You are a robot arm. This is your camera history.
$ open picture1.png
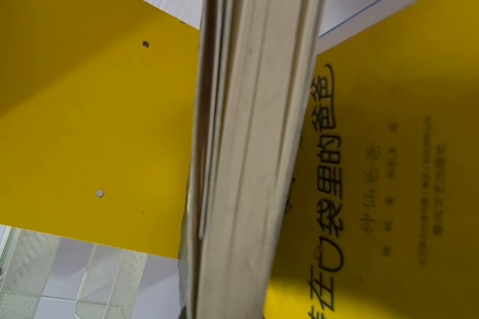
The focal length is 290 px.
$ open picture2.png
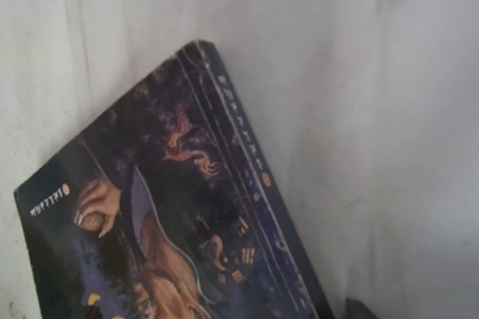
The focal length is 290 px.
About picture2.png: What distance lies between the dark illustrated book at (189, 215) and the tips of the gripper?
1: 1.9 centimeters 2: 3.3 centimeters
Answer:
2
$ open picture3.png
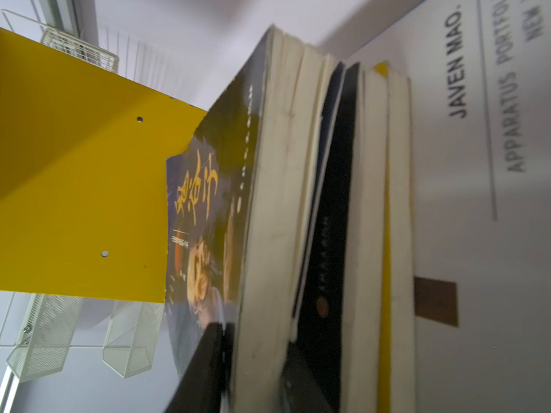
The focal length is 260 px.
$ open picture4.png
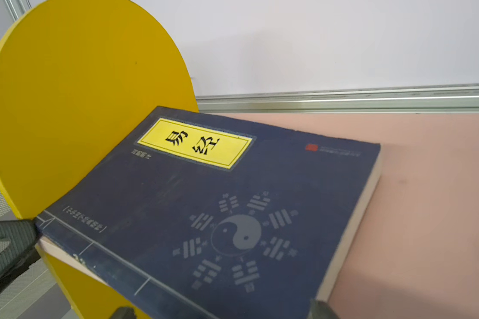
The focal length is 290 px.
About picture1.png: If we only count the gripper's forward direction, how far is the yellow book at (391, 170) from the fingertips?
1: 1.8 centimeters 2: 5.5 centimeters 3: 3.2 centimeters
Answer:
3
